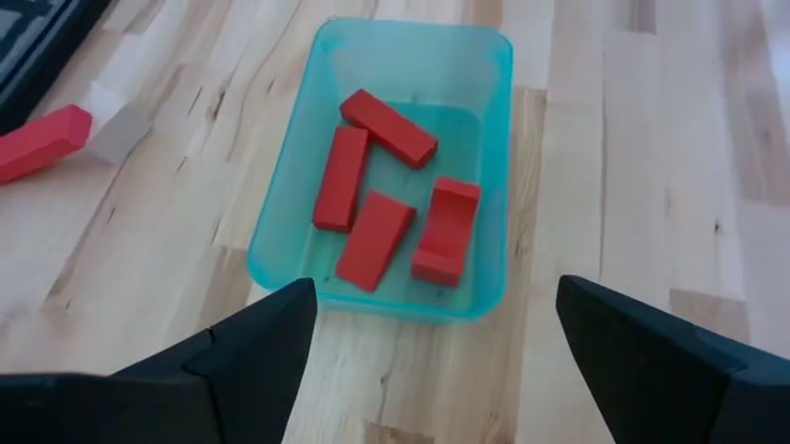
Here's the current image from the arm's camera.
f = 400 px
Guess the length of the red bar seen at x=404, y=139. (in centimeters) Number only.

7.8

